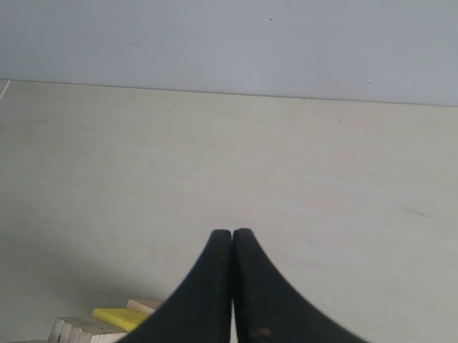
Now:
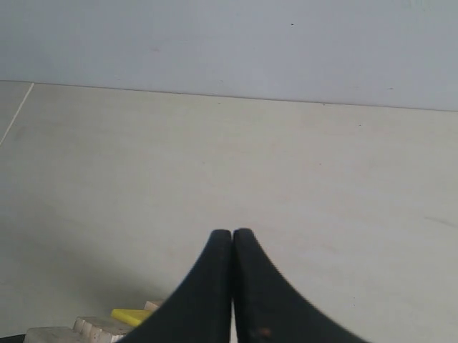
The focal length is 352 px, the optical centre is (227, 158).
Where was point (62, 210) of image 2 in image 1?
[43, 209]
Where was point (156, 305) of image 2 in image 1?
[139, 304]
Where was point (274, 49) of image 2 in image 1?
[256, 47]
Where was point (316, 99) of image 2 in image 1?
[298, 97]
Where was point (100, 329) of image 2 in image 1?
[80, 329]
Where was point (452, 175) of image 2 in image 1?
[429, 171]
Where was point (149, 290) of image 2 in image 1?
[132, 289]
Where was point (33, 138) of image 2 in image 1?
[13, 137]
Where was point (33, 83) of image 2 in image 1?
[9, 80]
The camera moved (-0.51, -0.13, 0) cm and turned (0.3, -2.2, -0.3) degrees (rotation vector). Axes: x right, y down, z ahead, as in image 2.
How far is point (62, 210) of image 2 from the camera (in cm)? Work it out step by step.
Same point in image 1: (43, 209)
Lens distortion: small
Corrected for the turn = (43, 209) rotated by (-0.3, 2.2, 0.3) degrees = (59, 209)
Parallax in x = 59 - 62 = -3 px, too small to triangulate
Depth ≈ 70.4 cm
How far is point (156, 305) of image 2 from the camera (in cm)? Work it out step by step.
Same point in image 1: (139, 304)
Lens distortion: small
Corrected for the turn = (139, 304) rotated by (-0.3, 2.2, 0.3) degrees = (152, 304)
Parallax in x = 152 - 156 = -4 px, too small to triangulate
Depth ≈ 43.7 cm
